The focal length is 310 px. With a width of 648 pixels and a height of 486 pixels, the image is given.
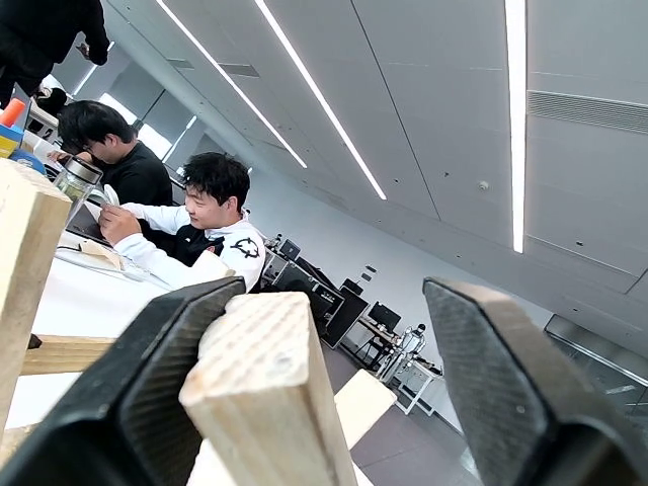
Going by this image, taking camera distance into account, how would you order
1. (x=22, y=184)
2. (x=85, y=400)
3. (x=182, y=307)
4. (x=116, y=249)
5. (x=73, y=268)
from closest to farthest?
(x=85, y=400), (x=182, y=307), (x=22, y=184), (x=73, y=268), (x=116, y=249)

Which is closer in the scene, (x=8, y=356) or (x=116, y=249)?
(x=8, y=356)

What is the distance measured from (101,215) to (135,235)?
0.365 feet

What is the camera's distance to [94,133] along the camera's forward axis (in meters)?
1.256

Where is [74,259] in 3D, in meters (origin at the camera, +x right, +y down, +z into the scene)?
(-0.544, -0.012, 0.651)

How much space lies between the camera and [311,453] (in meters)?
0.066

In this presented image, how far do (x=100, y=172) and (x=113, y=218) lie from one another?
0.206 metres

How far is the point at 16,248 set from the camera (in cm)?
14.9

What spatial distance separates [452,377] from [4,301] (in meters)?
0.207

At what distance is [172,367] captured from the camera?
0.200 feet

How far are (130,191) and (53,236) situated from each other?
1401 millimetres

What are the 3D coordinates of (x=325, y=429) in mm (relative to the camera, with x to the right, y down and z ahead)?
(-1, 36, 67)

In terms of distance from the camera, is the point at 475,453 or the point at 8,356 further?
the point at 8,356

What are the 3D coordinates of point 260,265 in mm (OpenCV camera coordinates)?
(-250, 3, 1090)

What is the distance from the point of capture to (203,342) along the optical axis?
0.071 m

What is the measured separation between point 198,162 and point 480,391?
1104 mm

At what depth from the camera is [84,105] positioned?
124.5 cm

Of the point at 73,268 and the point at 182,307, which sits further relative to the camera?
the point at 73,268

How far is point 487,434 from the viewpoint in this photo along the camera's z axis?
0.063 m

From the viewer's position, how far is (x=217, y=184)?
1005 millimetres

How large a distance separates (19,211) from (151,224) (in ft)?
3.931

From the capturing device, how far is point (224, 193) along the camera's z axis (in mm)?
1030

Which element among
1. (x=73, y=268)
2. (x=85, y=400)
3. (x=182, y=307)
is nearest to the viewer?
(x=85, y=400)
